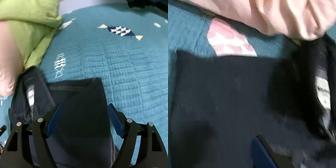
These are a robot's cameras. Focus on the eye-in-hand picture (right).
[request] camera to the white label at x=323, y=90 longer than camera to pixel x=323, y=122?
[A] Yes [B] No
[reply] [A]
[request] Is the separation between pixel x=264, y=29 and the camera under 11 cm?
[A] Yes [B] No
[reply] [B]
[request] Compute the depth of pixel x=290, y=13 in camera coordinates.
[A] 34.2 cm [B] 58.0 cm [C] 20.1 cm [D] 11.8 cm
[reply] [C]
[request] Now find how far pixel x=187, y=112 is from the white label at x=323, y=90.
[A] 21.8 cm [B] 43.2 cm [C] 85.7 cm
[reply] [A]
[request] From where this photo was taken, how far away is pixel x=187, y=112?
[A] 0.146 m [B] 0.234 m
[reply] [A]
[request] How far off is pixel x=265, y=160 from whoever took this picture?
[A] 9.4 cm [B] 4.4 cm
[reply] [A]
